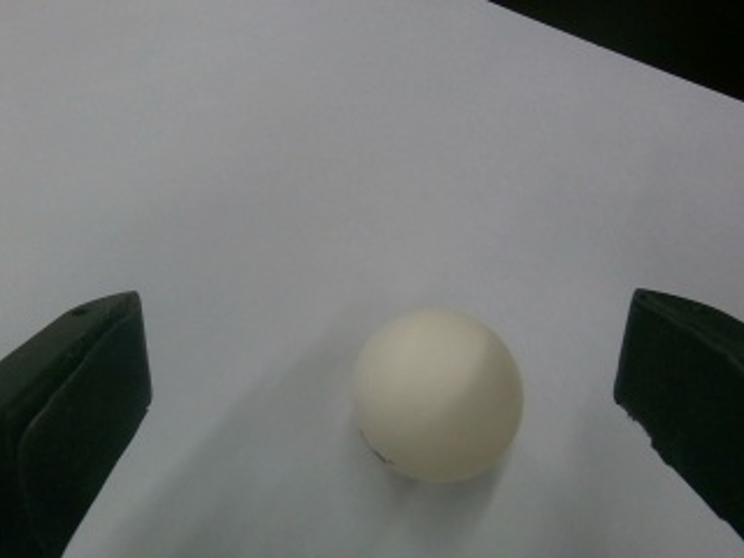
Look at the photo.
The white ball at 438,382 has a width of 3.7 cm.
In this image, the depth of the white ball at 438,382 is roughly 10.5 cm.
